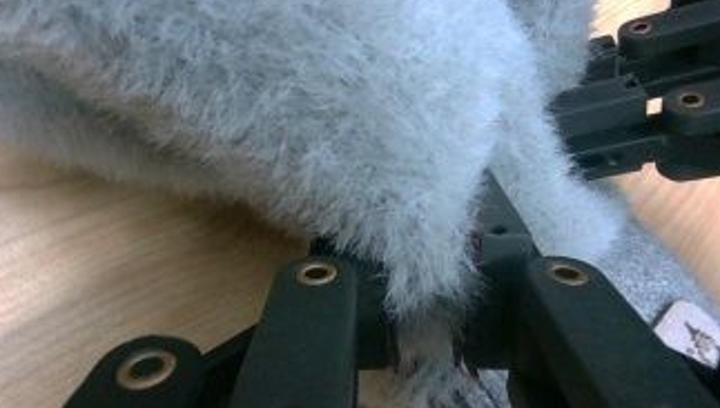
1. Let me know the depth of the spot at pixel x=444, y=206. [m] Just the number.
0.083
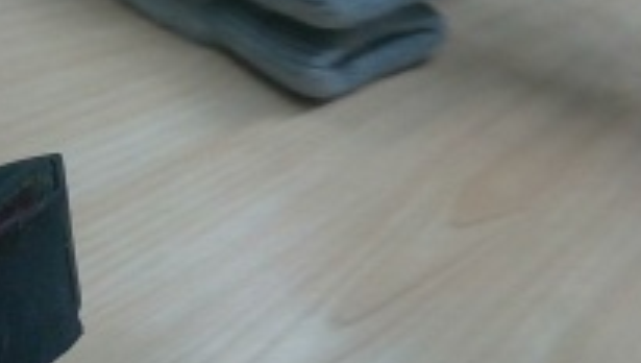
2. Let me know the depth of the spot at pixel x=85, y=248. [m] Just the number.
0.195
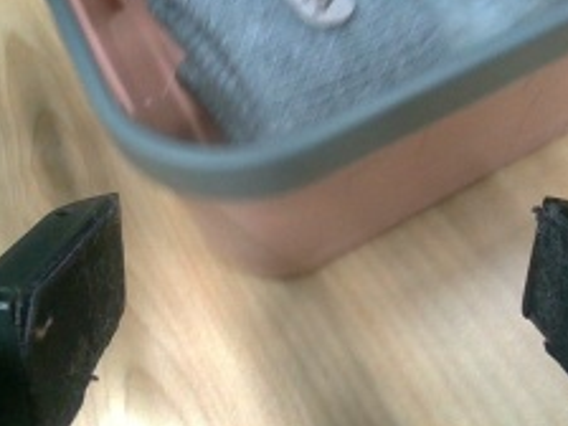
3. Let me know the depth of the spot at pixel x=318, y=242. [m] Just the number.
0.172
